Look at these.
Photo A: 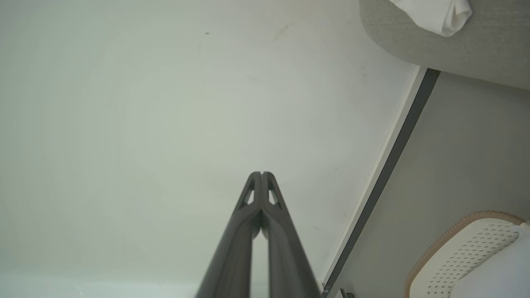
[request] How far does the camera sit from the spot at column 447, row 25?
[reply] 16.6 cm
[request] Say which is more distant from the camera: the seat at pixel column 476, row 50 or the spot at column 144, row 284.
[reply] the spot at column 144, row 284
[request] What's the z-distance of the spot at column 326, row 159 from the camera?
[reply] 61.1 cm
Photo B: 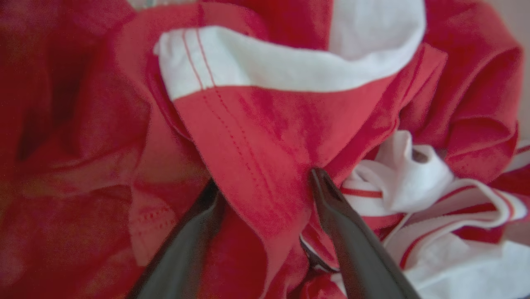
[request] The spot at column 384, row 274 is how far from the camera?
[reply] 5.6 cm
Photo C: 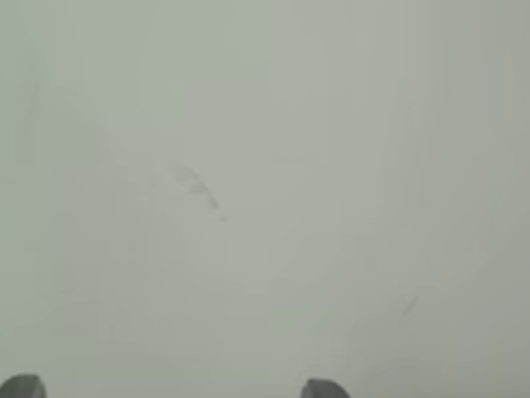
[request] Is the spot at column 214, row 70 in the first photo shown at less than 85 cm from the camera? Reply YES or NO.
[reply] YES
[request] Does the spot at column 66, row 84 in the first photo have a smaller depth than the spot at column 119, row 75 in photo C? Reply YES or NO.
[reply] NO
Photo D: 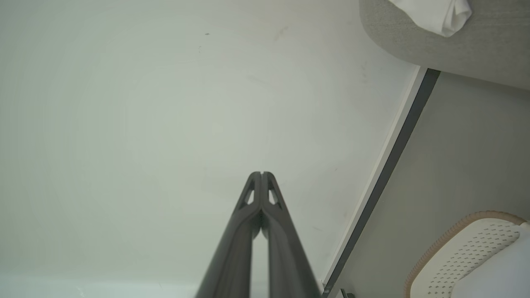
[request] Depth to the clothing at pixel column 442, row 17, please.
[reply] 16.3 cm
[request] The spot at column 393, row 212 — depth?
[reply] 64.2 cm
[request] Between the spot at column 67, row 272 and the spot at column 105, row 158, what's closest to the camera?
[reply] the spot at column 105, row 158
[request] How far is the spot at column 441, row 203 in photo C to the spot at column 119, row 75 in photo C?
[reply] 22.4 cm
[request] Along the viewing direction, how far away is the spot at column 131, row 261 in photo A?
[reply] 80.8 cm
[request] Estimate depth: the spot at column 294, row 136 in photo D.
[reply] 56.9 cm
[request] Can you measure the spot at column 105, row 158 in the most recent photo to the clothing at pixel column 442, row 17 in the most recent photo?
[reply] 75.0 cm
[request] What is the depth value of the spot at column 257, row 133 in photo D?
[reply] 56.0 cm
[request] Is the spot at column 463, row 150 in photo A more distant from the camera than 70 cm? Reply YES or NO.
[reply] NO
